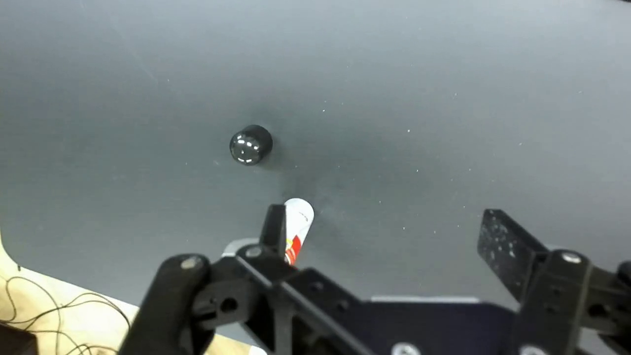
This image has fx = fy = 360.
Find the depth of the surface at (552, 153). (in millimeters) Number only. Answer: 479
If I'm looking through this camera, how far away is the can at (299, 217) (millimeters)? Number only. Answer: 524
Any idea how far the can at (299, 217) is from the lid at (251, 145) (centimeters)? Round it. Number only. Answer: 12
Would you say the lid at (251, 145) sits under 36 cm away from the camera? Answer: no
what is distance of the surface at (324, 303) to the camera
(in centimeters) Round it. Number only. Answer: 8
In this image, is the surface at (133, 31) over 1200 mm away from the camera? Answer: no
